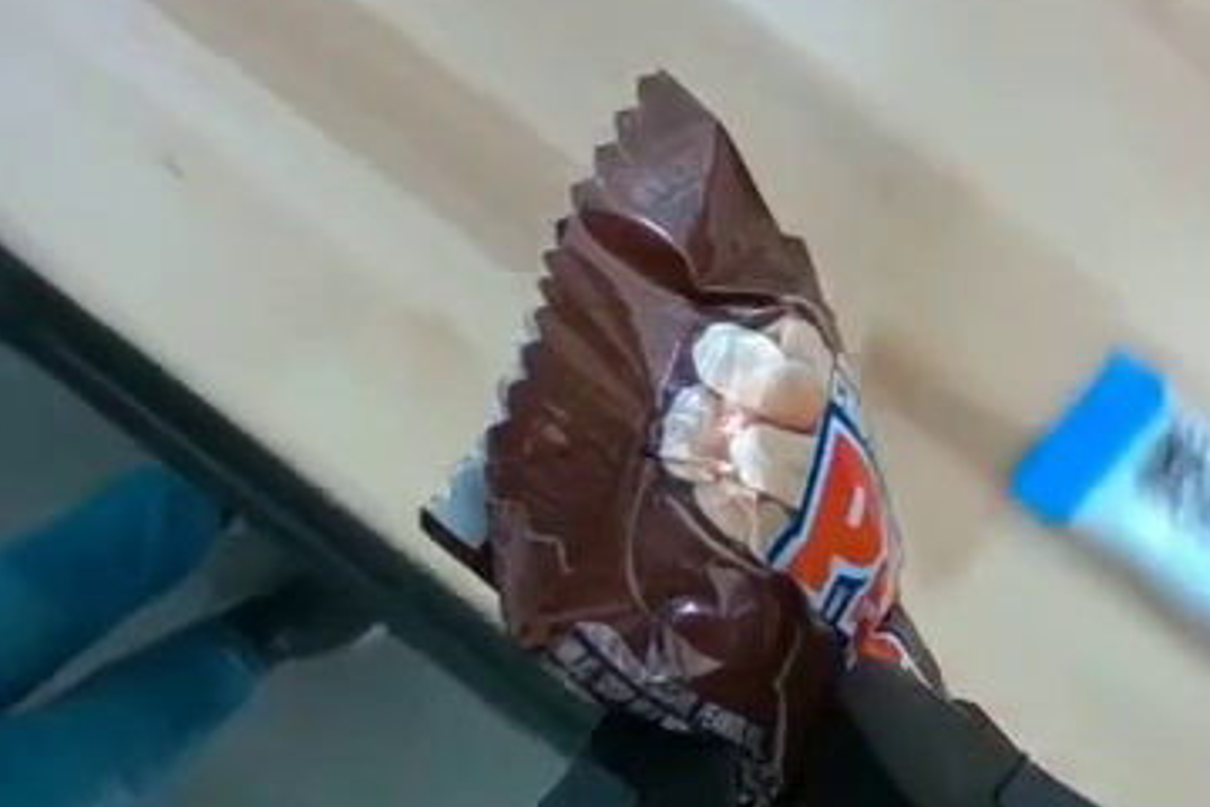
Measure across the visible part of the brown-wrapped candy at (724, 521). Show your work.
Physical span ~ 3.2 cm
Edge pixels: (545, 657), (862, 418)
Span in pixels = sqrt((862 - 545)**2 + (657 - 418)**2) = 397 px
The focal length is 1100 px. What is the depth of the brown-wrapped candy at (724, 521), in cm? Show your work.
Depth = focal length * physical span / span in pixels = 1100 * 3.2 / 397 = 8.9 cm
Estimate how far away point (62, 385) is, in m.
0.262
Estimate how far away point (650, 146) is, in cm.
8.7
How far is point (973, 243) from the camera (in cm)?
21.2
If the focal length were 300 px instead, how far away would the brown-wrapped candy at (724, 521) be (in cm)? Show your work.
Depth = focal length * physical span / span in pixels = 300 * 3.2 / 397 = 2.4 cm
